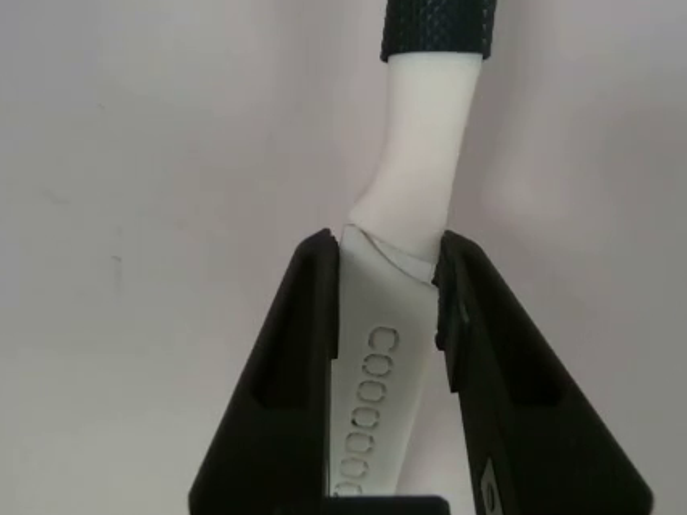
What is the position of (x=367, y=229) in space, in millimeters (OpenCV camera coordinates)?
(5, -6, 116)

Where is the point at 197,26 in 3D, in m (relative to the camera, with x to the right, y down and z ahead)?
(-0.042, -0.066, 0.150)

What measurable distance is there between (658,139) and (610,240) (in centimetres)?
3.2

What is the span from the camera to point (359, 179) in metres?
0.153

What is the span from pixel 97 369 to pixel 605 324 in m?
0.158

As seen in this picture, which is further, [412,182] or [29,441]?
[29,441]

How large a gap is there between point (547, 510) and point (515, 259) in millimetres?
100

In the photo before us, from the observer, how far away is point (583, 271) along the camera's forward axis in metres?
0.155

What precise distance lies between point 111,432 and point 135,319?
3.9 cm

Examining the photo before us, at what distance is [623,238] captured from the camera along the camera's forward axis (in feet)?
0.504

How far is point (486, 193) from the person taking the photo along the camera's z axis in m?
0.153

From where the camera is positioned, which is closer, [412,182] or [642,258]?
[412,182]

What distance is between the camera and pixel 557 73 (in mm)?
148

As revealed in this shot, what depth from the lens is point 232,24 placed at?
0.149m

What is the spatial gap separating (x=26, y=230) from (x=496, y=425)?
147 millimetres

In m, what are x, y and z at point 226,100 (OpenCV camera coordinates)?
(-0.034, -0.045, 0.152)

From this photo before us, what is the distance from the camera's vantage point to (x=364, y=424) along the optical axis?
0.439 ft

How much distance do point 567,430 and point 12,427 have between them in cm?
17.0

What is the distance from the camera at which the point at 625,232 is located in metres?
0.153

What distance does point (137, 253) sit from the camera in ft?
0.519
